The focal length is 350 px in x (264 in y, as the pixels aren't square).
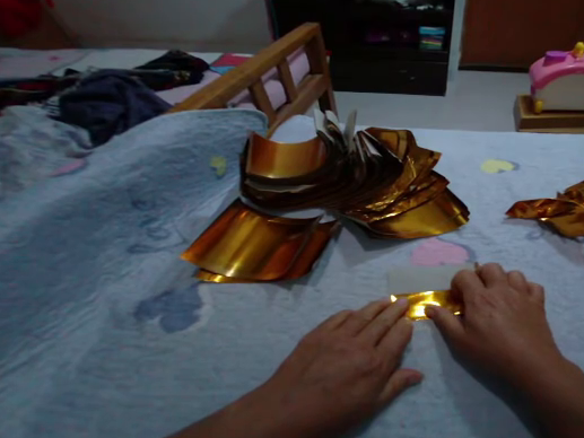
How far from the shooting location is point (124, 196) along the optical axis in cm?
53.5

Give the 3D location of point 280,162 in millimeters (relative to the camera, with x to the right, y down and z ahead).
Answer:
(-12, -95, 469)

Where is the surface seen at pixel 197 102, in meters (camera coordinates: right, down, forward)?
(-0.141, -0.250, 0.629)

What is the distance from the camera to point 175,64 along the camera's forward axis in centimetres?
107.8

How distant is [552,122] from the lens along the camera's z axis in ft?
3.065

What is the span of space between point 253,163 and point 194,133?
0.190 meters

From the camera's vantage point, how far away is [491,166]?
1.591 feet

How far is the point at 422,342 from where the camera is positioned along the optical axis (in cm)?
32.2

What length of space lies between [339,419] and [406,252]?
0.214 metres

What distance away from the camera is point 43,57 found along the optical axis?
1411 mm

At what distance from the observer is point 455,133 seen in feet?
1.952

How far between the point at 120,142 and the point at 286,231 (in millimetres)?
282

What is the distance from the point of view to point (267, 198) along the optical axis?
1.675 feet

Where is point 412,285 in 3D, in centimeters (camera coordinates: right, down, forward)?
(12.9, 9.8, 37.2)

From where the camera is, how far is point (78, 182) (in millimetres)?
488

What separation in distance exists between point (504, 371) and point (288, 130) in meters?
0.583

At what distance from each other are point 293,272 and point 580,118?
3.659ft

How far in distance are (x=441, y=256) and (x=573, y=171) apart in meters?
0.296
